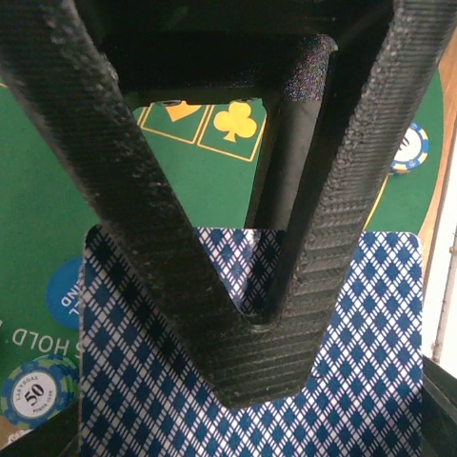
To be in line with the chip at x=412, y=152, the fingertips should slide 10 cm right.
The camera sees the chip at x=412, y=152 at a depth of 26 cm.
